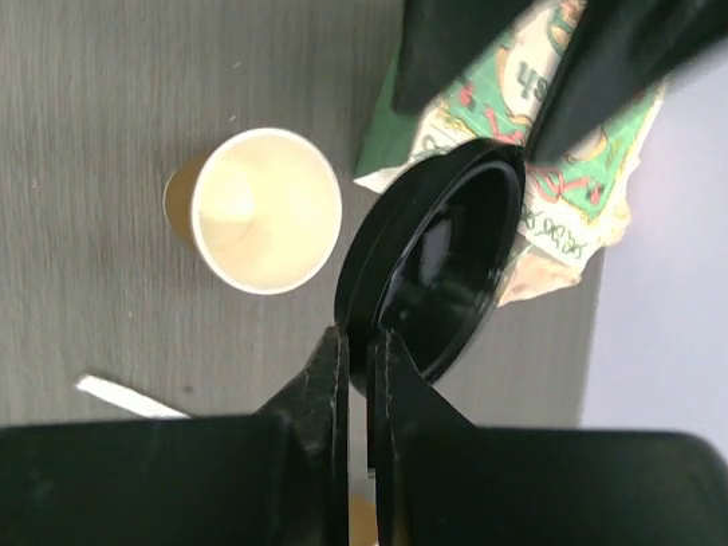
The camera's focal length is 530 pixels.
Operator: Which is closer to where the photo was taken from, the point at (x=330, y=545) or the kraft paper cup at (x=268, y=212)?
Robot: point at (x=330, y=545)
Operator: Which is closer to where the photo was taken from, the point at (x=408, y=305) or the point at (x=658, y=281)?
Robot: point at (x=408, y=305)
Operator: Which is closer to where the photo was taken from, the point at (x=725, y=224) or the point at (x=291, y=357)?
Robot: point at (x=291, y=357)
Operator: Which is closer to where the photo was taken from, the point at (x=295, y=164) or the point at (x=219, y=366)?
Robot: point at (x=295, y=164)
Operator: What's the straight distance from the kraft paper cup at (x=268, y=212) over to the point at (x=330, y=545) (mm)?
Robot: 261
